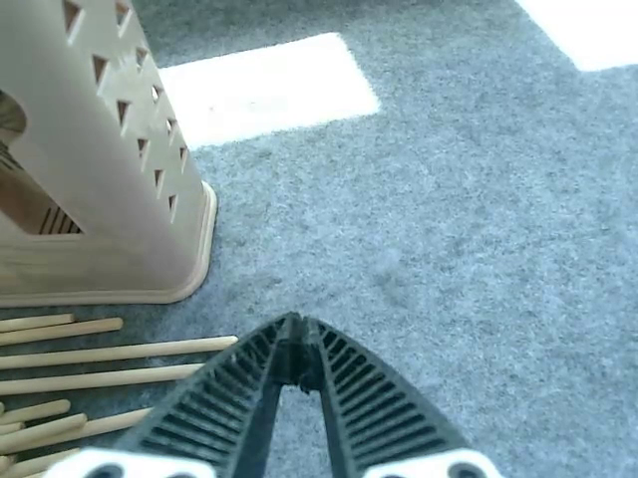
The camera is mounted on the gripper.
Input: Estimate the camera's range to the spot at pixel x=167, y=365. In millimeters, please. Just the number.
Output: 194
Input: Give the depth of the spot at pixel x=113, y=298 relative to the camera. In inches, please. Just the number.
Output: 8.2
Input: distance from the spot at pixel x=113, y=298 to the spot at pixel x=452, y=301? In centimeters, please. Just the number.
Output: 15.7
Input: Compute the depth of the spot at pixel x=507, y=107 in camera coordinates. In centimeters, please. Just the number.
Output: 27.6
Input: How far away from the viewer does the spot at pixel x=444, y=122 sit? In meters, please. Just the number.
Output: 0.270
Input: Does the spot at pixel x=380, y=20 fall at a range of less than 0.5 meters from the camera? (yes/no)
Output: Yes
